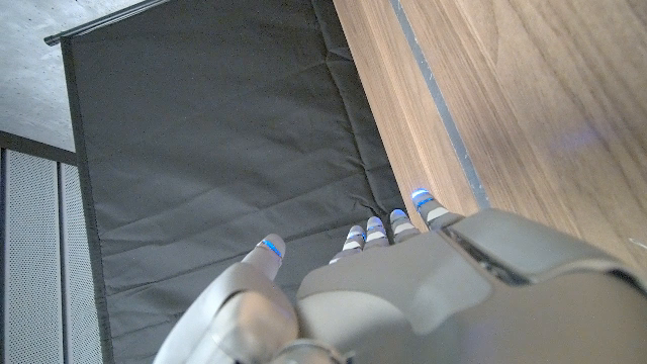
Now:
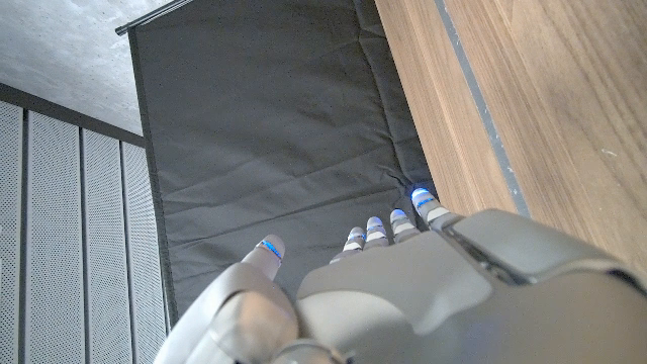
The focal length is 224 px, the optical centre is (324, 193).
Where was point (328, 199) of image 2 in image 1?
[297, 233]
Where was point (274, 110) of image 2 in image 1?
[235, 134]
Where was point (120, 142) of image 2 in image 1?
[59, 164]
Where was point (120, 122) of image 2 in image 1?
[58, 142]
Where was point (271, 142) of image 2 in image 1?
[232, 169]
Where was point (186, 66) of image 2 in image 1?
[132, 83]
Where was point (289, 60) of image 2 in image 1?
[252, 80]
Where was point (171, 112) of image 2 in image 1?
[113, 135]
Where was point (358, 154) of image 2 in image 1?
[328, 182]
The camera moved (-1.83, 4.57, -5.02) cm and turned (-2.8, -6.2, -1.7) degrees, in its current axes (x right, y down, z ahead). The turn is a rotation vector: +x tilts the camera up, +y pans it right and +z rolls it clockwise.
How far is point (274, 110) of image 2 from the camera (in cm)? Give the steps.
Match in image 1: (235, 134)
Lens distortion: small, but non-square pixels can throw off triangulation
Estimated depth ≈ 66.5 cm
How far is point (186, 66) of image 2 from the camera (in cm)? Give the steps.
Match in image 1: (132, 83)
Lens distortion: small, but non-square pixels can throw off triangulation
Estimated depth ≈ 75.8 cm
